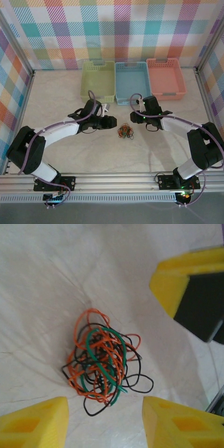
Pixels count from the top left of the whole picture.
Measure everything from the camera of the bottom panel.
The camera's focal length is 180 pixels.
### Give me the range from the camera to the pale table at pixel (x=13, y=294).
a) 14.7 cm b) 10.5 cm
a

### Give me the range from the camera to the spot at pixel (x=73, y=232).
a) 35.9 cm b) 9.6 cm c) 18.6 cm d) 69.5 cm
c

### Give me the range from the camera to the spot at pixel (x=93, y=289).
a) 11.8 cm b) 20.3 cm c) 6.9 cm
b

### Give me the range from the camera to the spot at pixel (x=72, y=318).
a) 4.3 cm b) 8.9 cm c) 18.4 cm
c

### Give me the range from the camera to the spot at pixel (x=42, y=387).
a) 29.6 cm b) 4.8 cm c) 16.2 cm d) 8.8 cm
c

